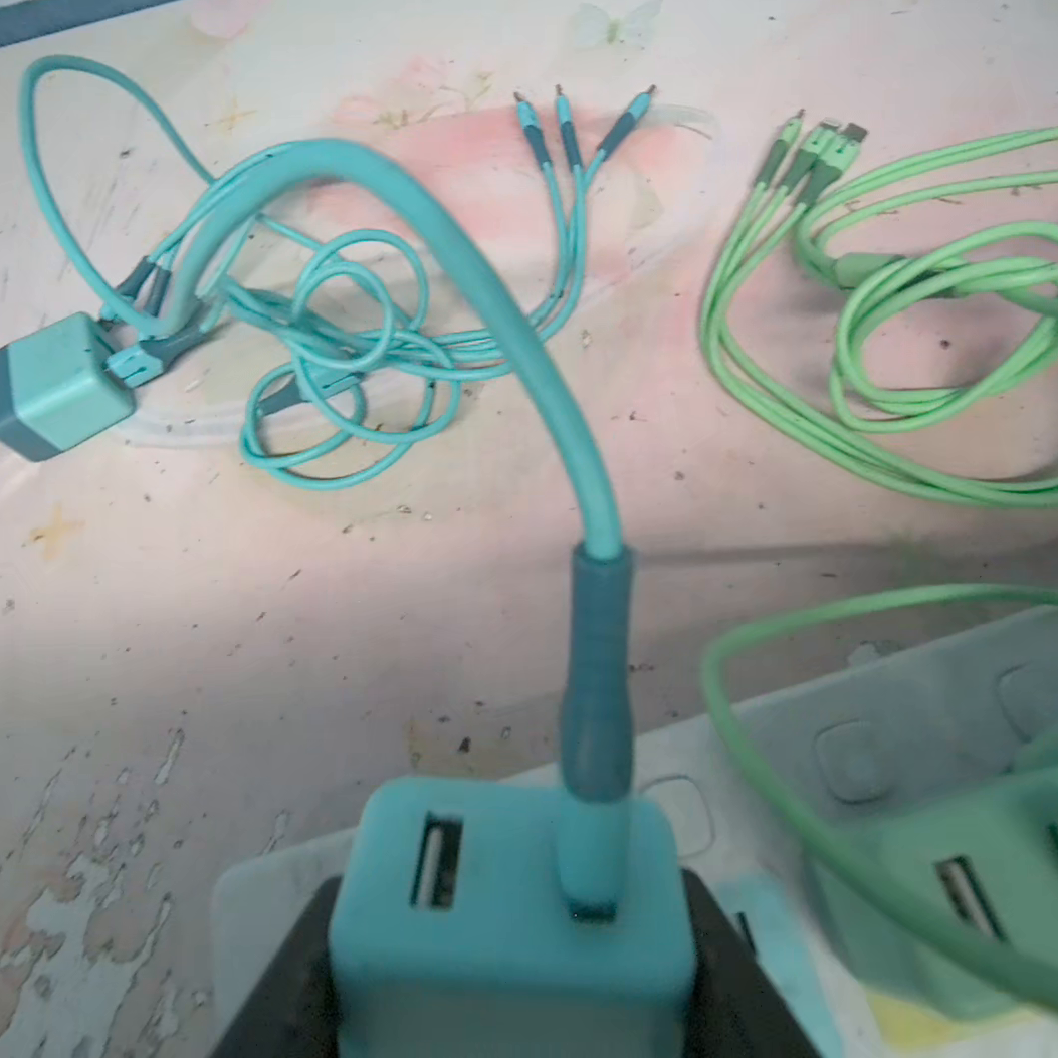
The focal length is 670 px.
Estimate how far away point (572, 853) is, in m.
0.07
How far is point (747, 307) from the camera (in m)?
0.24
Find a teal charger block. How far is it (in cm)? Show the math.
Location: (471, 968)
Endpoints: (332, 917), (688, 917)
Apparent span = 688 - 332 = 356 px
True span ≈ 4.0 cm
Depth = focal length · true span / apparent span = 670 · 4.0 / 356 = 7.5 cm
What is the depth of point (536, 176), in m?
0.29
